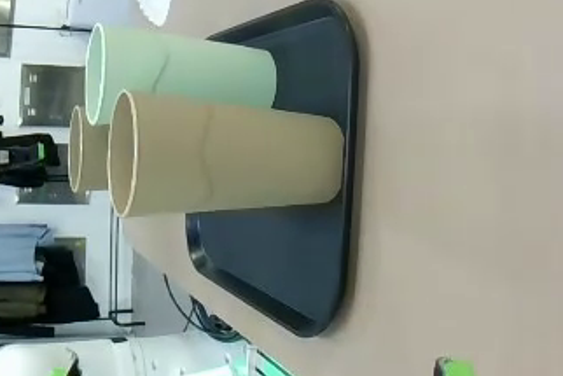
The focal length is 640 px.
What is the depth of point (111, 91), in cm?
48.6
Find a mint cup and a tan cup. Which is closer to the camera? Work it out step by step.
Mint cup: pixel (128, 58), depth ≈ 48.7 cm
Tan cup: pixel (182, 154), depth ≈ 39.1 cm
Depths: 39.1 < 48.7
Answer: tan cup
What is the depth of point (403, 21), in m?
0.39
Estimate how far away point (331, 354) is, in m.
0.47
